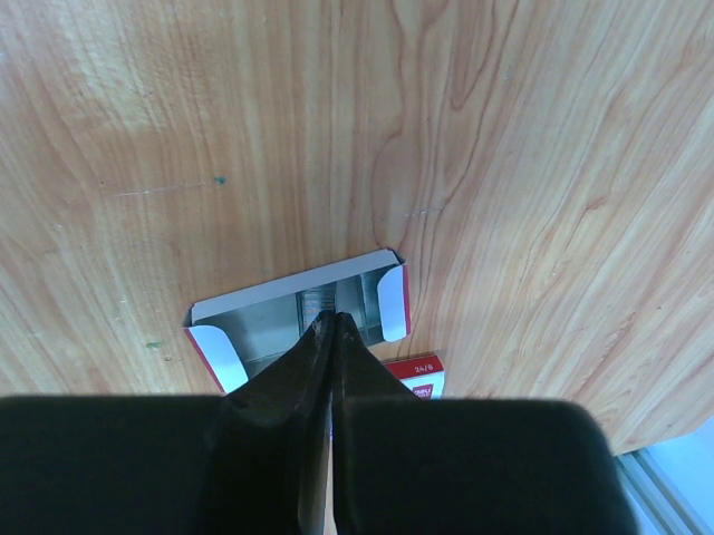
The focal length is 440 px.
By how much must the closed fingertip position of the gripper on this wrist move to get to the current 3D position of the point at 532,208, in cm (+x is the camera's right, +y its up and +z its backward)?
(7.0, 3.9, -0.4)

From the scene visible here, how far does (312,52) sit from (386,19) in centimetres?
1.8

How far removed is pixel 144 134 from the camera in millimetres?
100

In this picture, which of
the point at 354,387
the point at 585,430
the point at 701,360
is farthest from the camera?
the point at 701,360

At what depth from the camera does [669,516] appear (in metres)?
0.43

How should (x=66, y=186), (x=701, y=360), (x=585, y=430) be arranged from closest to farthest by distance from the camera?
(x=585, y=430)
(x=66, y=186)
(x=701, y=360)

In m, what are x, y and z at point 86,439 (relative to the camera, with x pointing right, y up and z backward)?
(-0.019, -0.013, -0.031)

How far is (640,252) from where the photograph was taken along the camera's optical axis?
19.0cm

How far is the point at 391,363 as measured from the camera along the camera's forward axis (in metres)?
0.19

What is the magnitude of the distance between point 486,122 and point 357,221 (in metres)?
0.05

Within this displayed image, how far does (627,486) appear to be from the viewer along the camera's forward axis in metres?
0.47

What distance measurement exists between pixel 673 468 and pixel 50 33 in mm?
595

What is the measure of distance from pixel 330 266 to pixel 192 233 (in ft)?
0.14

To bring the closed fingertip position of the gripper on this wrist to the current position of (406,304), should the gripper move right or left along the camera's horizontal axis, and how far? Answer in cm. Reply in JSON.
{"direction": "right", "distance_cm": 2.5}

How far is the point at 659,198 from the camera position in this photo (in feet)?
0.55

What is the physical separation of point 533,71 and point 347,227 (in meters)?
0.07

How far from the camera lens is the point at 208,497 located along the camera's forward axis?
32 mm

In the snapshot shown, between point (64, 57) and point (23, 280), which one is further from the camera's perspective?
point (23, 280)

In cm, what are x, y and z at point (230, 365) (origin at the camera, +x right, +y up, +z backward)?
(-4.2, -3.4, -14.7)

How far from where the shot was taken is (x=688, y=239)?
0.636ft

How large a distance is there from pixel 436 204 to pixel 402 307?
0.125ft

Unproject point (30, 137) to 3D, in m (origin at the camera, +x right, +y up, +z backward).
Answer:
(-0.071, 0.028, -0.094)

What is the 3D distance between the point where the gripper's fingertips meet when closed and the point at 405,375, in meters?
0.05

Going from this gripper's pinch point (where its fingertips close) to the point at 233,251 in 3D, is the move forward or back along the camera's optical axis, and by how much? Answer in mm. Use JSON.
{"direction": "back", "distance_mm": 20}

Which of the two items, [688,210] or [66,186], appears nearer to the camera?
[66,186]

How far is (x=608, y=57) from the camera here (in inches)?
4.77
